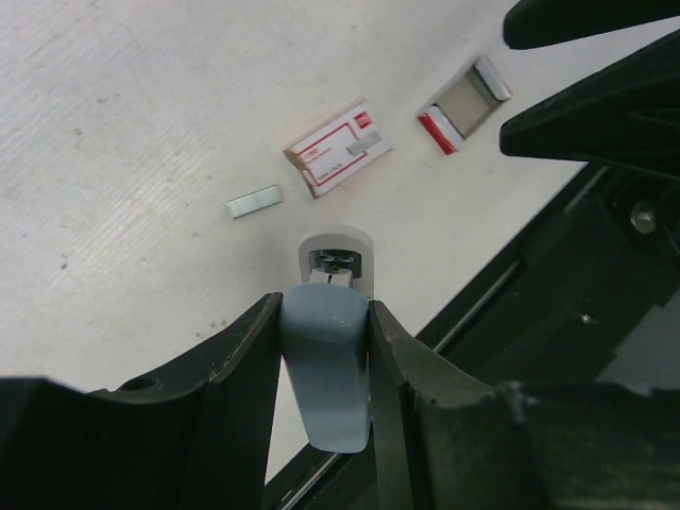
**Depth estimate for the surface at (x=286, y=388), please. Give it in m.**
About 0.314 metres

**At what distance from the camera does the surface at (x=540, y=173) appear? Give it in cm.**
About 34.6 centimetres

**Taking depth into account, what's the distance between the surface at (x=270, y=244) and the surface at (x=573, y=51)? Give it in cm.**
About 29.2 centimetres

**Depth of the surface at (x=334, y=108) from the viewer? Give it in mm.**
About 296 millimetres

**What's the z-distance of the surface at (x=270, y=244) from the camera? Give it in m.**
About 0.297 metres

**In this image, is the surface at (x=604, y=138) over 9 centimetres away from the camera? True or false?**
True

